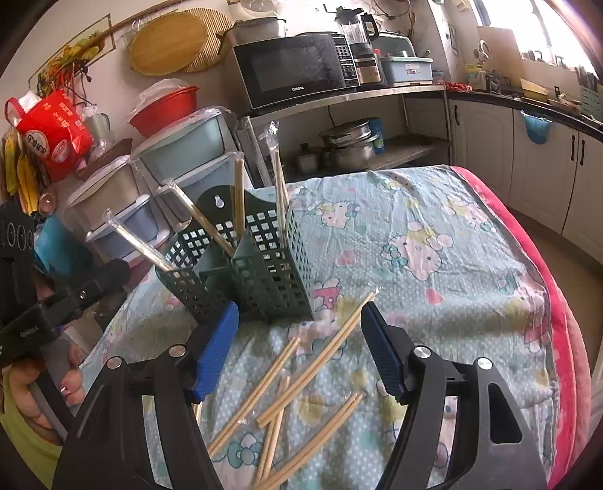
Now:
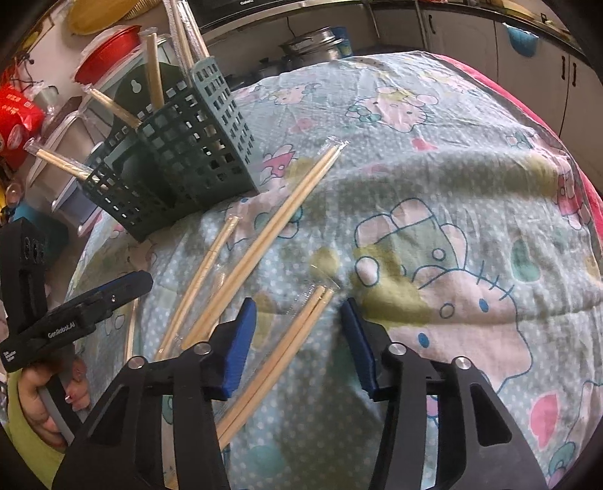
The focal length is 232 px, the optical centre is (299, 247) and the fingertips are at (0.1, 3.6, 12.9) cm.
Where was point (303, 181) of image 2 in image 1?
[349, 320]
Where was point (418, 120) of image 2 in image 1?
[434, 267]
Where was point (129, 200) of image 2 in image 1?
[204, 298]
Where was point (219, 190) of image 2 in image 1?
[283, 311]
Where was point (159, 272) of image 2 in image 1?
[230, 362]
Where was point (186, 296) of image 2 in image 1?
[259, 387]
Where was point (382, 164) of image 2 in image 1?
[402, 317]
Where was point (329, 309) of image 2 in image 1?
[359, 407]
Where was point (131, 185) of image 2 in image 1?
[210, 290]
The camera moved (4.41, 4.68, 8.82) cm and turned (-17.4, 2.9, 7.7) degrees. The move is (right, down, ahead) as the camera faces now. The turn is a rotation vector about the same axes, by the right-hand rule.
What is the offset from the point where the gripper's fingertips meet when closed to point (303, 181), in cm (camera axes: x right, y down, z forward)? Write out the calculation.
In image 1: (349, 320)
Lens distortion: too large to triangulate
Depth: about 17.2 cm
Right of the camera: about 0.3 cm
Down from the camera: about -5.1 cm
From the fingertips = (right, down, depth) - fingertips = (0.3, -5.1, 17.2) - (0.1, 3.6, 12.9) = (0.2, -8.7, 4.3) cm
Between the fingers? no
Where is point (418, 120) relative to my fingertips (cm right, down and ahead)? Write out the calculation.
In image 1: (434, 267)
Lens distortion: too large to triangulate
Depth: about 18.3 cm
Right of the camera: about 11.9 cm
Down from the camera: about -12.8 cm
From the fingertips = (right, down, depth) - fingertips = (11.9, -12.8, 18.3) - (0.1, 3.6, 12.9) = (11.8, -16.4, 5.4) cm
Between the fingers? no
